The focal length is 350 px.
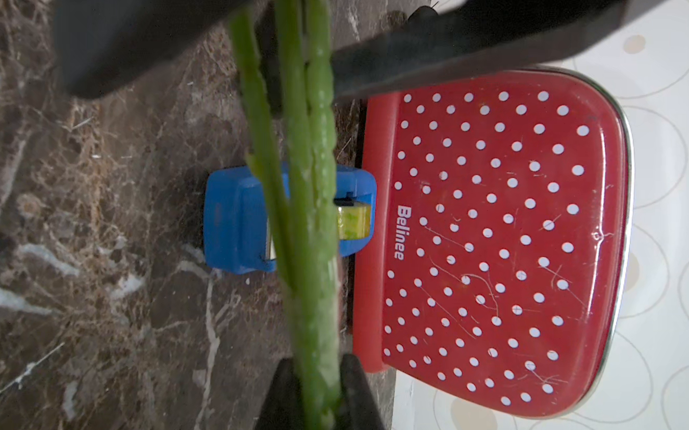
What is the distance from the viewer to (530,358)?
0.269 m

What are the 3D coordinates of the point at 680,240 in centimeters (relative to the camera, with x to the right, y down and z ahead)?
(33.6, 2.1, 38.2)

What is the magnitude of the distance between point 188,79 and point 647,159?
0.451 m

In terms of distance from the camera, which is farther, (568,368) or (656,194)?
(656,194)

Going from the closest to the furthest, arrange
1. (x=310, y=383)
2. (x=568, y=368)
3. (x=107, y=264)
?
(x=310, y=383) → (x=107, y=264) → (x=568, y=368)

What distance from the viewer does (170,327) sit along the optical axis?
0.183 meters

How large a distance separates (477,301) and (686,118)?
296 millimetres

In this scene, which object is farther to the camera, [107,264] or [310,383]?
[107,264]

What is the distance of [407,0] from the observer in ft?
1.196

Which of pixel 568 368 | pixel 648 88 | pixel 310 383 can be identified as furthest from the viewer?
pixel 648 88

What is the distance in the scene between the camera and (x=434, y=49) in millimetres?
66

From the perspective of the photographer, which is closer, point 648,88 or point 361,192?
point 361,192

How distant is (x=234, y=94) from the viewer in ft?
0.627

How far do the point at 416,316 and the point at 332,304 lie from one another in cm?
24.6

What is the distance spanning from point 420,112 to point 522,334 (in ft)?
0.553

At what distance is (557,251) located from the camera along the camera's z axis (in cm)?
24.8

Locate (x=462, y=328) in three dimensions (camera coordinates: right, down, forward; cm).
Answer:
(9.0, 8.0, 28.8)

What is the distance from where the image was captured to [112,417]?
0.541 ft

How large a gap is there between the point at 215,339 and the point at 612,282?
25.5 cm

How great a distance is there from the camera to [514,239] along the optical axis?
0.259m

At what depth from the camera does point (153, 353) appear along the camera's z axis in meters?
0.177

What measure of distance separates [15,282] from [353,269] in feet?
0.864

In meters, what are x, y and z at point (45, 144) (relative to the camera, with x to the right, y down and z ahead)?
(-0.113, -0.025, 0.121)
